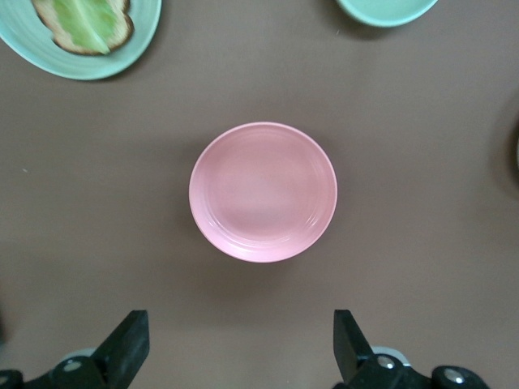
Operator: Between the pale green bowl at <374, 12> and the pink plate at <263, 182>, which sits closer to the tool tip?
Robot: pink plate
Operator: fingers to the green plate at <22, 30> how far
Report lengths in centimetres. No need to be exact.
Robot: 41
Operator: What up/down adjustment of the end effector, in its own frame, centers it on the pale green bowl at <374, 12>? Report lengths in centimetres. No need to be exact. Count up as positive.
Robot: 26
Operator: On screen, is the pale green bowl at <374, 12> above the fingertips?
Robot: yes
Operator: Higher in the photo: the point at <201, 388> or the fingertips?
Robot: the fingertips
